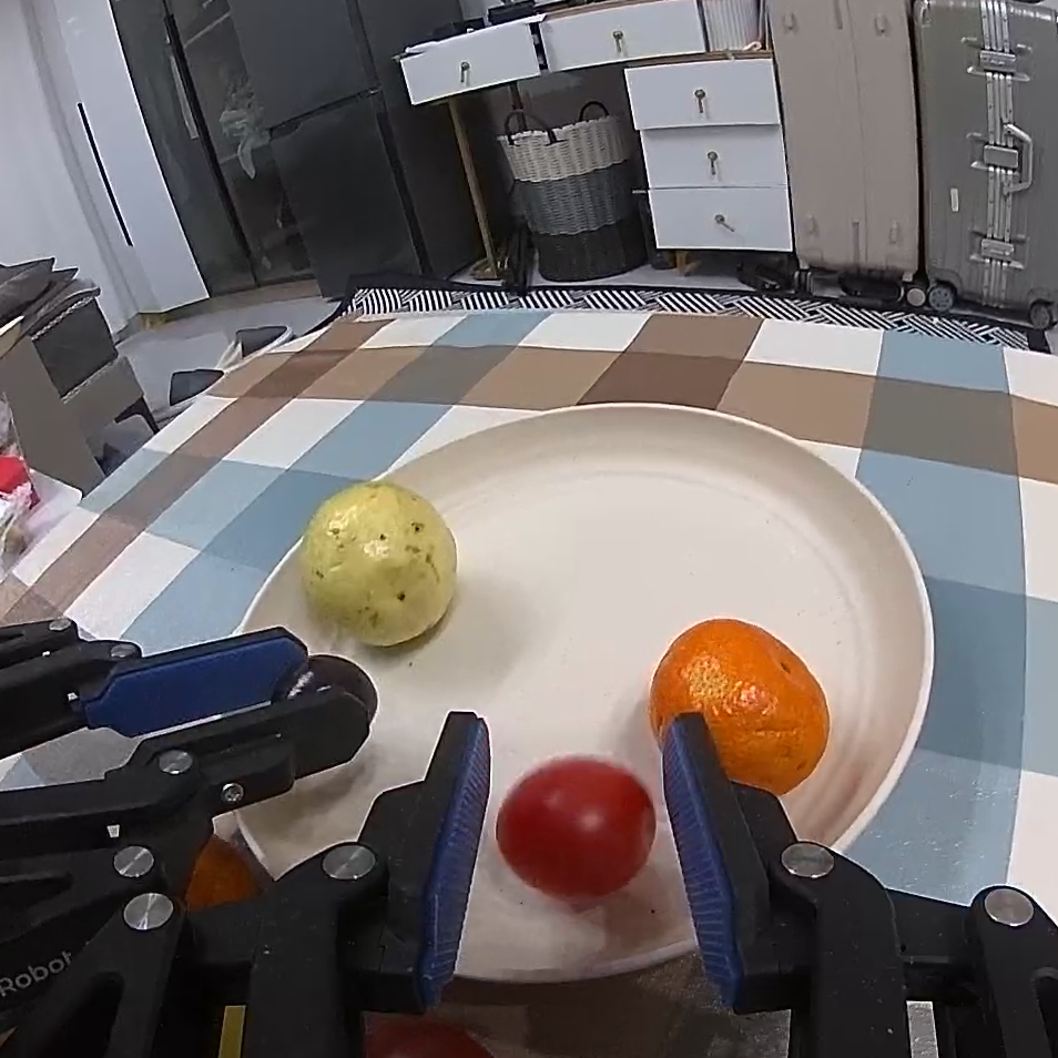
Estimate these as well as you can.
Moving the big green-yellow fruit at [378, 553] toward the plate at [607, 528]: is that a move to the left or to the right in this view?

right

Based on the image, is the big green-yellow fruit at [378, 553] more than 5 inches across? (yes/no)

no

